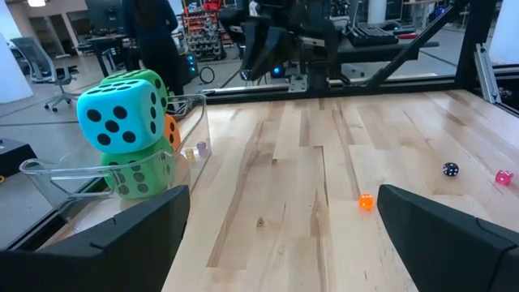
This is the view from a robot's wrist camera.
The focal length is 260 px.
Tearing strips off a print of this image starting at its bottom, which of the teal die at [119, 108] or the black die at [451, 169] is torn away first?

the black die

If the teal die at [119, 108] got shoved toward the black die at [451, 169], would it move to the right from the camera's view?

yes

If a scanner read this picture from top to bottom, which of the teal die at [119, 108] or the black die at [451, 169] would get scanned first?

the teal die

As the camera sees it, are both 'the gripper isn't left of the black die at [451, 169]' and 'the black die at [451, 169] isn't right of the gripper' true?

no

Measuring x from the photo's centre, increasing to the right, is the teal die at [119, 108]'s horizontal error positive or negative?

negative

